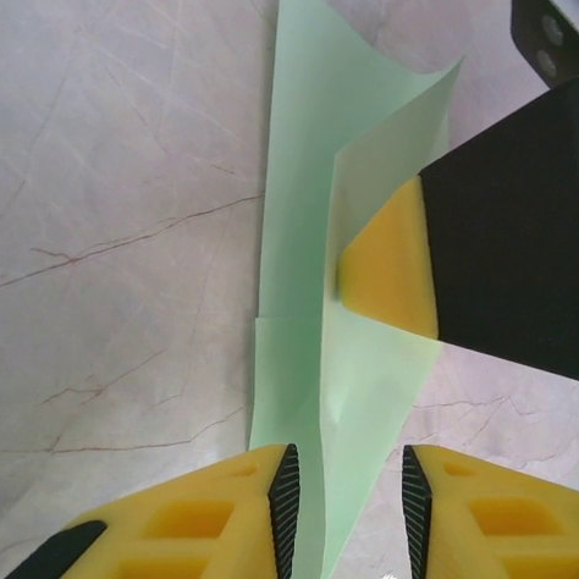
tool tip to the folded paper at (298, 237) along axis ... 2.7 inches.
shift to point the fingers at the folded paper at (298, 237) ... Left: 0.6 inches; up: 0.9 inches.
